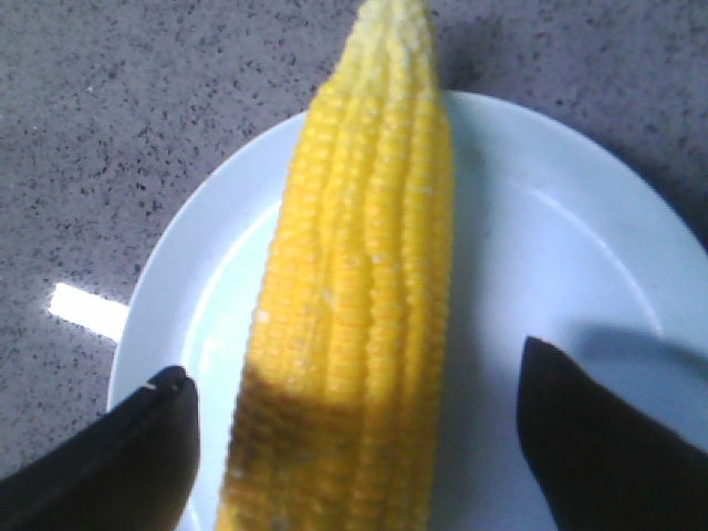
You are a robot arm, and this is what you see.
What's the camera's distance to the spot at [637, 226]?
Approx. 12.6 centimetres.

Roughly how far is the spot at [443, 103] from the spot at [617, 77] in the actual scene?
Approx. 5.3 centimetres.

Tell which is farther away: the spot at [570, 448] or the spot at [435, 404].
The spot at [435, 404].

From this vantage point, how far off is the spot at [443, 103]?
Approx. 13.6 centimetres.

